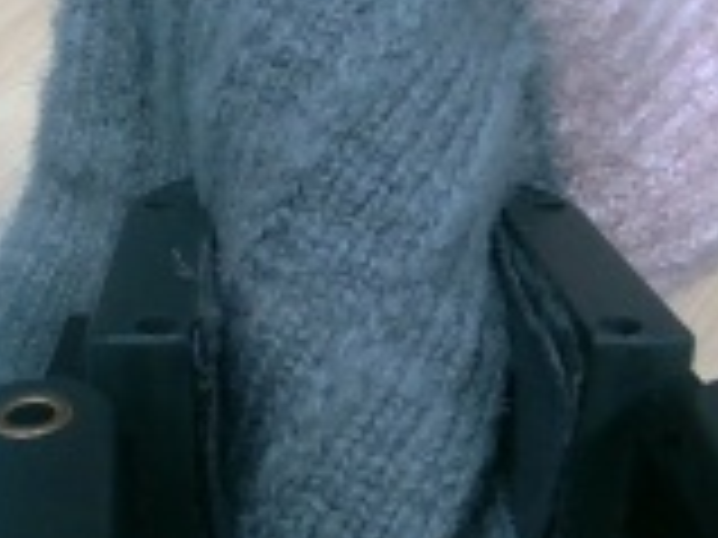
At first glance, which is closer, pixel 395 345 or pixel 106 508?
pixel 106 508

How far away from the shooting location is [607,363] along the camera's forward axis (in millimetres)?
77

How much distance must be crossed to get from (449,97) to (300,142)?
0.015m

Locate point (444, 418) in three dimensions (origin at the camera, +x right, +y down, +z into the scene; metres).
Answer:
(0.007, 0.013, 0.087)

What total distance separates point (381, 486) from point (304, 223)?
2.4cm

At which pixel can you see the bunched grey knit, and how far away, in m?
(340,300), 0.088 m

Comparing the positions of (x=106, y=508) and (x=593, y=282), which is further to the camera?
(x=593, y=282)

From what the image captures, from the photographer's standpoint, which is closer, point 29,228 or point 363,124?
point 363,124

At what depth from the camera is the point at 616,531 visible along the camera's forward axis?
82mm

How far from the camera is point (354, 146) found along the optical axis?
90mm

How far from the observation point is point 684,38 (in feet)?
0.367

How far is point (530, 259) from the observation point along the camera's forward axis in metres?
0.090

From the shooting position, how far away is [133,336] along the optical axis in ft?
0.244

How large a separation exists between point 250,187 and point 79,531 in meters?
0.040

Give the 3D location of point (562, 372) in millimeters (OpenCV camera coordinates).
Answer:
(16, 8, 81)

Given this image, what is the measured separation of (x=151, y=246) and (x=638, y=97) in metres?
0.057

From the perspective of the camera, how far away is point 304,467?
0.281 ft

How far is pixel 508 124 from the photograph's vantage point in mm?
99
